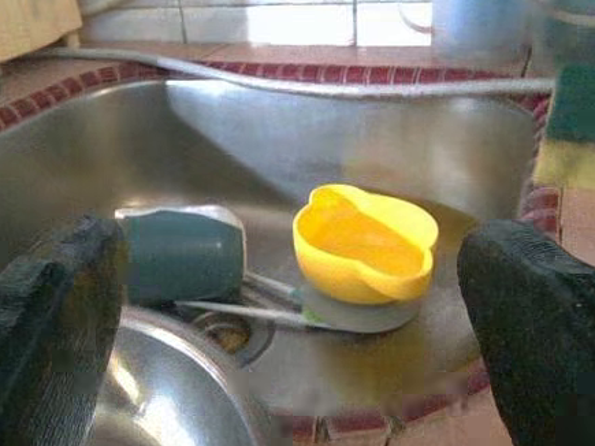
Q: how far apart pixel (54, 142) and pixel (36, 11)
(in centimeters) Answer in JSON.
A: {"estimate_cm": 15.5}
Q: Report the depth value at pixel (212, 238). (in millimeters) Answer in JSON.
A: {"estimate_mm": 436}
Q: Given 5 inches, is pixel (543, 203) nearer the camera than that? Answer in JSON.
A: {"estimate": false}
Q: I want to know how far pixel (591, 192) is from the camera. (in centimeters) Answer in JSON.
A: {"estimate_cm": 26.3}
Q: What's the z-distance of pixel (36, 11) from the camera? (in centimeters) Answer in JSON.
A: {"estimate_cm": 53.6}
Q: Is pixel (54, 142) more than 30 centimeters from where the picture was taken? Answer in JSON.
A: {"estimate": true}
